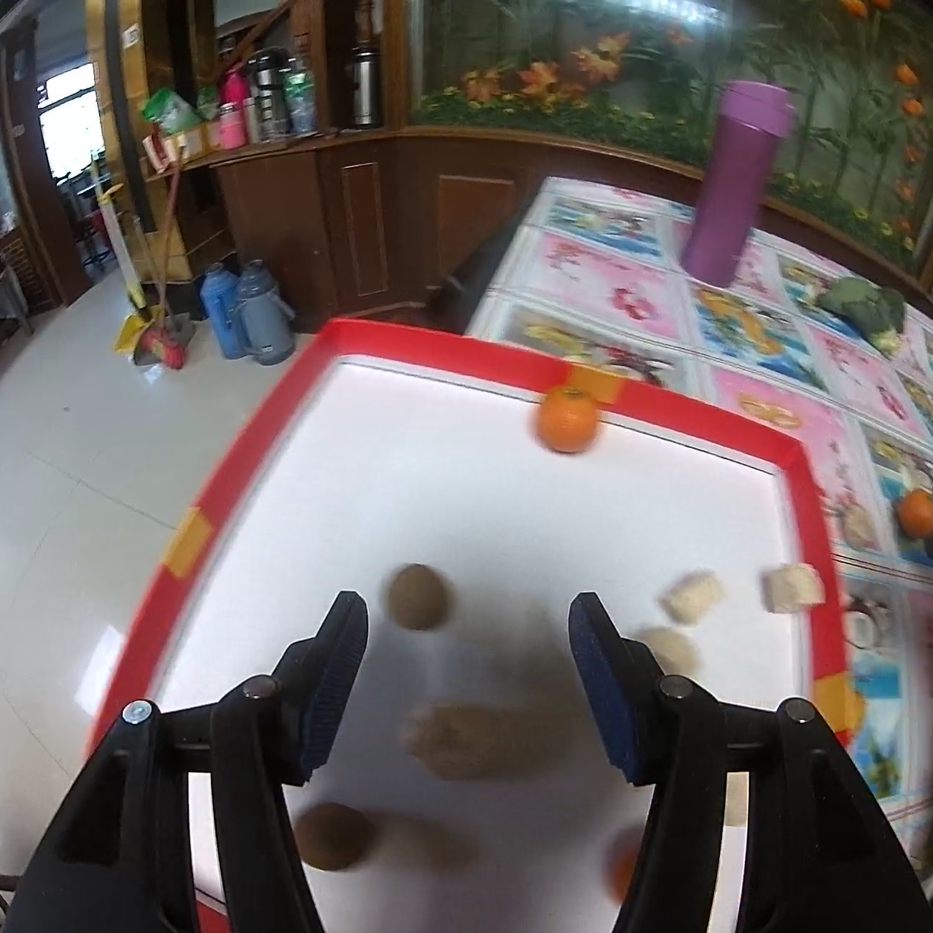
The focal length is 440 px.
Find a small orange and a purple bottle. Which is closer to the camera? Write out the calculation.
Small orange: at (566, 413), depth: about 18.8 cm
Purple bottle: at (714, 237), depth: about 32.6 cm
Depths: 18.8 < 32.6
Answer: small orange
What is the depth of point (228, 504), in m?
0.16
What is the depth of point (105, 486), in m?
1.13
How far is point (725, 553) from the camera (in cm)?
17.9
